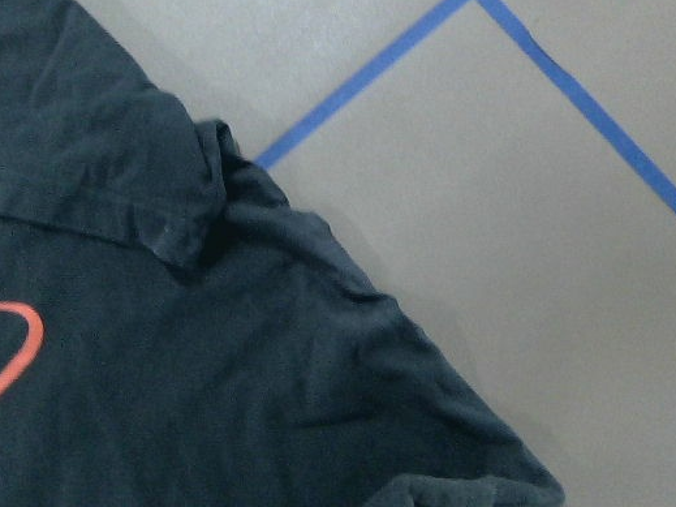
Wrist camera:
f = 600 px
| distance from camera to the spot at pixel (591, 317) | 30.1 centimetres |
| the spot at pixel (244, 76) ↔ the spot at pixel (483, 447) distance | 23.6 centimetres |
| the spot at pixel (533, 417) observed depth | 30.0 centimetres |
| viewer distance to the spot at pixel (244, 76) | 34.1 centimetres |
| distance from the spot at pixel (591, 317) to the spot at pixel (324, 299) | 13.6 centimetres |
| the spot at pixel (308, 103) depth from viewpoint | 33.3 centimetres |
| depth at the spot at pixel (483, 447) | 29.3 centimetres |
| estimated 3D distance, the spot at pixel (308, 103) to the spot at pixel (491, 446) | 20.3 centimetres |
